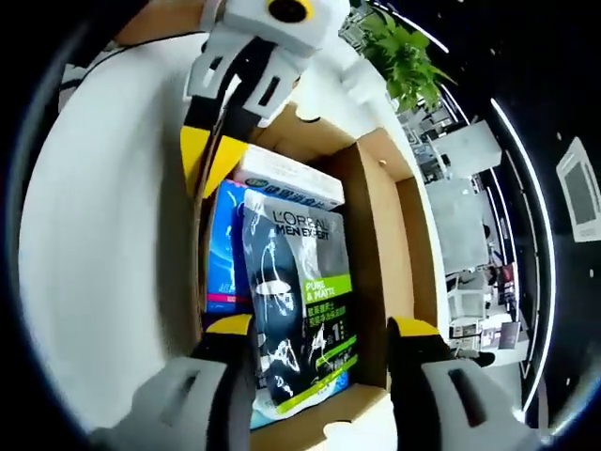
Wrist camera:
Question: The white carton at 286,178 vs the spot at pixel 421,280: is the first one farther from the camera? Write 1 for yes and 0 for no.
Answer: 0

Question: Judging from the image, how far is the blue packet at 225,254 from the open brown shoe box at 380,244 (centimeters)?
Answer: 15.1 centimetres

Question: Camera-to-spot at pixel 291,273 range (centimeters)?
Answer: 14.6 centimetres

Question: closer one? the blue packet at 225,254 / the open brown shoe box at 380,244
Answer: The blue packet

Question: What's the distance between the spot at pixel 334,190 and the white carton at 286,178 (centimeters)?
Answer: 6.2 centimetres

Question: Say the depth of the spot at pixel 205,327. I need it in centimeters.
Answer: 10.1 centimetres

Question: Depth estimate for the spot at pixel 422,335, please. I need it in centimeters.
Answer: 7.7 centimetres

